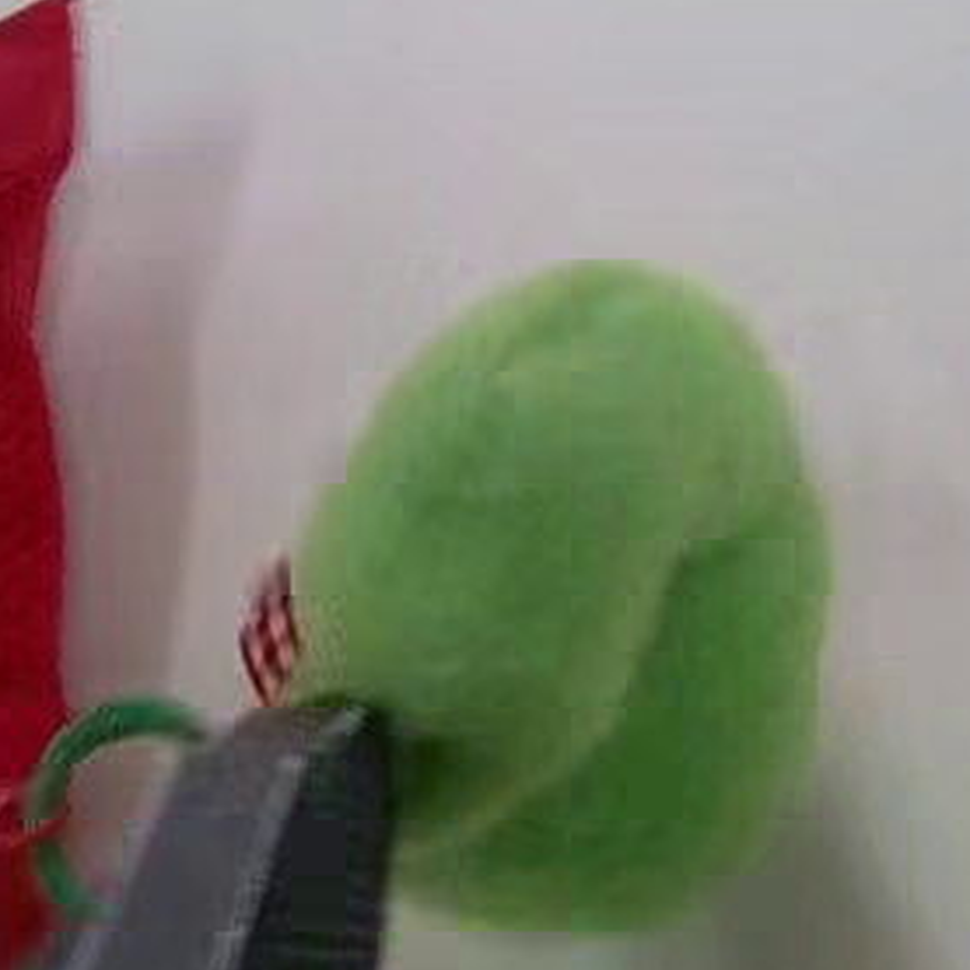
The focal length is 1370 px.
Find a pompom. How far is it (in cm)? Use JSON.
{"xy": [565, 600], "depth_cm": 9.8}
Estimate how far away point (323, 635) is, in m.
0.103
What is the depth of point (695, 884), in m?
0.124
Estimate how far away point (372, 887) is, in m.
0.092
